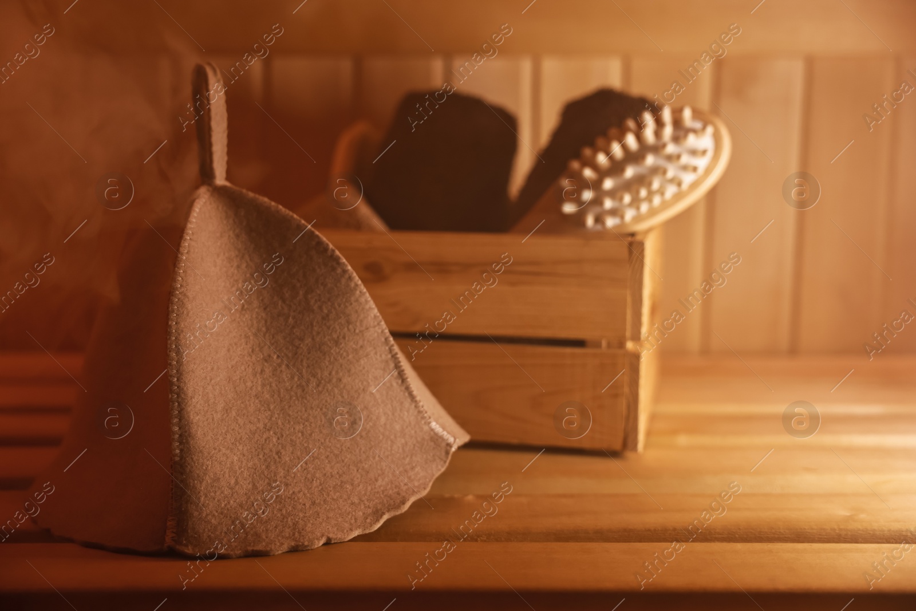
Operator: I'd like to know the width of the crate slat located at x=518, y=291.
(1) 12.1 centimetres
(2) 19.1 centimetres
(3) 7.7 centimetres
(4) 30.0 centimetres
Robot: 3
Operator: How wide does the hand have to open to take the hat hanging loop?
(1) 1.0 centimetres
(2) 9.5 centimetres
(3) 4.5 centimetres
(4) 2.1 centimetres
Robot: 4
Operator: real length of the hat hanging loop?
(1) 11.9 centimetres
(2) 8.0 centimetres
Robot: 2
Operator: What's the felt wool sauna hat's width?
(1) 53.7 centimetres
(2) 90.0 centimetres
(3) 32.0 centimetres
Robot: 3
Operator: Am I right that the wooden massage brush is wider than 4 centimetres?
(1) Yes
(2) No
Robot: 1
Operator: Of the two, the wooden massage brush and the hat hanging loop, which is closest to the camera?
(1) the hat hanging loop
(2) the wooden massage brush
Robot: 1
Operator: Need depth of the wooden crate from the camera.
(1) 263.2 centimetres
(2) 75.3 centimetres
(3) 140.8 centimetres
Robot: 2
